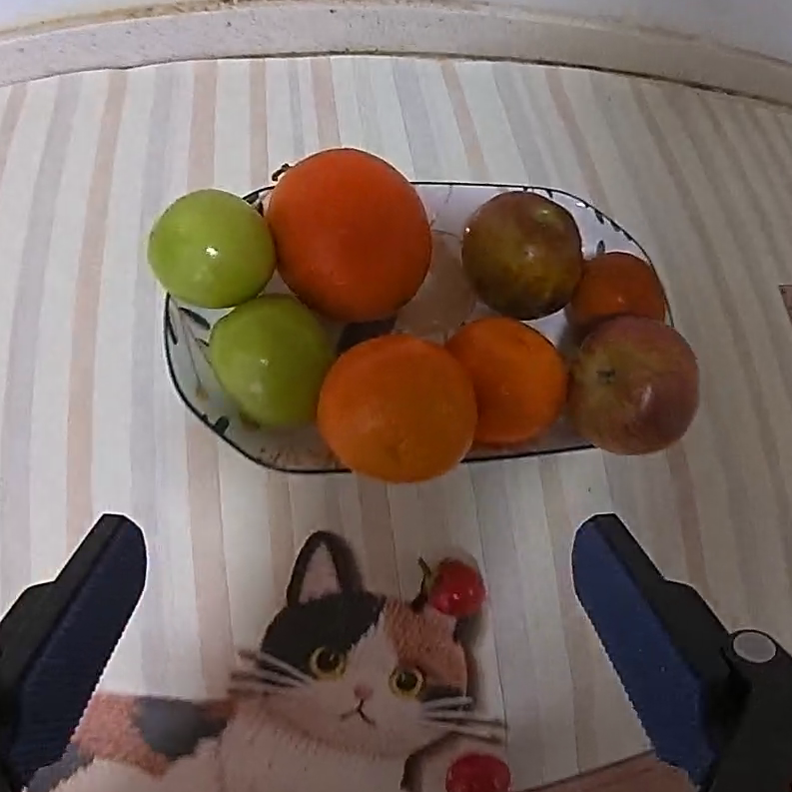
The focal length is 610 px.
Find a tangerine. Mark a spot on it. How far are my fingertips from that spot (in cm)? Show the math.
Where the fingertips would meet: at (354, 510), depth ≈ 13.1 cm
Tangerine: at (505, 378), depth ≈ 26.2 cm
Forward = object depth − fingertip depth = 26.2 − 13.1 = 13.1 cm
Right of the fingertips ≈ 6.6 cm
Down from the fingertips ≈ -2.3 cm
Total distance = √(forward² + right² + down²) = √(13.1² + 6.6² + (-2.3)²) = 14.8 cm
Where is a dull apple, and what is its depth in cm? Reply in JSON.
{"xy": [520, 254], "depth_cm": 28.3}
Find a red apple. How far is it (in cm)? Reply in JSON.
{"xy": [633, 382], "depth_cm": 24.4}
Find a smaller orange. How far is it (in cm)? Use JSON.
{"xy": [396, 408], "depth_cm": 22.8}
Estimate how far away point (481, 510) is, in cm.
29.5
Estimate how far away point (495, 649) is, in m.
0.268
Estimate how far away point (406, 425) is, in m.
0.228
